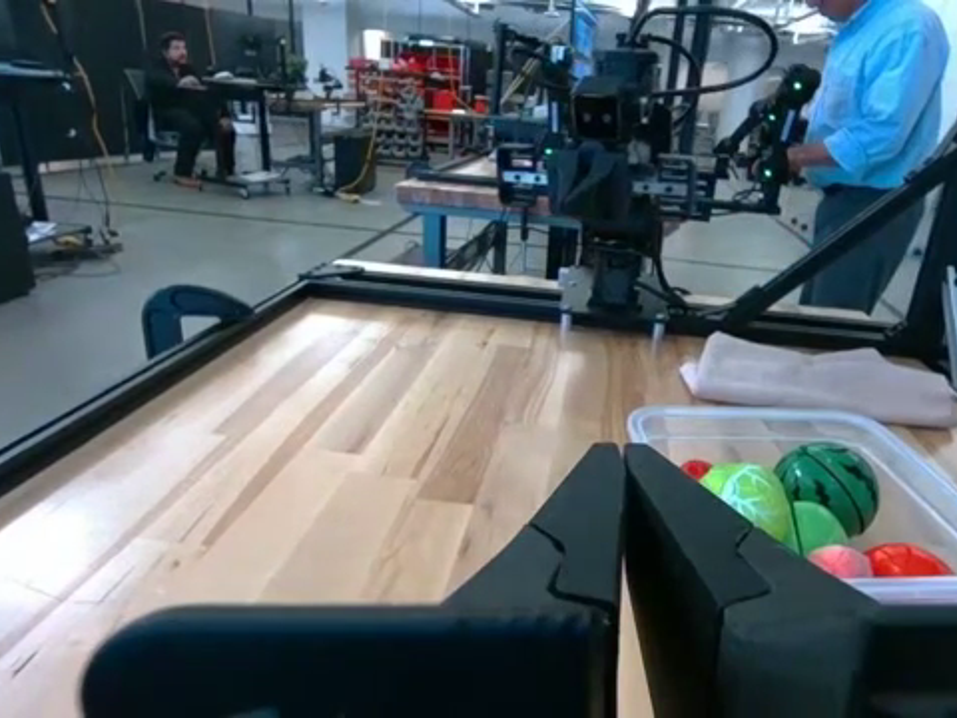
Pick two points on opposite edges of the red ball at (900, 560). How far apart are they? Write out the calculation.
Real size ≈ 3.3 cm
Edge pixels: (870, 560), (940, 560)
Size in the image = 940 - 870 = 70 px
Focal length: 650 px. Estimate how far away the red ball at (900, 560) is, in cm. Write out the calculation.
Depth = focal length × real size / size in the image = 650 × 3.3 / 70 = 30.6 cm
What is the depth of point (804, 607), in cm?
5.7
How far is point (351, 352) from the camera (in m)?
0.617
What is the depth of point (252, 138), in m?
4.697
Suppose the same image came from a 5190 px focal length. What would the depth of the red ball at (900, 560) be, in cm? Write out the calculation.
Depth = focal length × real size / size in the image = 5190 × 3.3 / 70 = 244.7 cm
